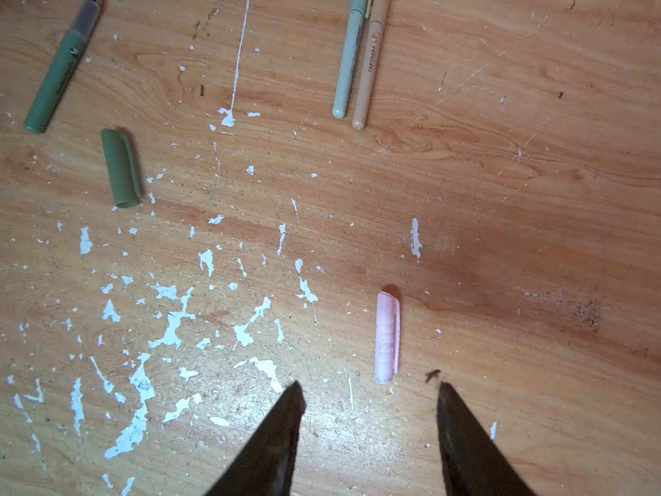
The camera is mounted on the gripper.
A vertical line sweeps across the photo from left to right. Which does it reach last, the pale pink pen cap at (388, 308) or the dark green pen cap at (120, 159)?
=> the pale pink pen cap
Someone behind the camera has a finger on the pale pink pen cap at (388, 308). Should I tell them to slide it left or right to reach the dark green pen cap at (120, 159)?
=> left
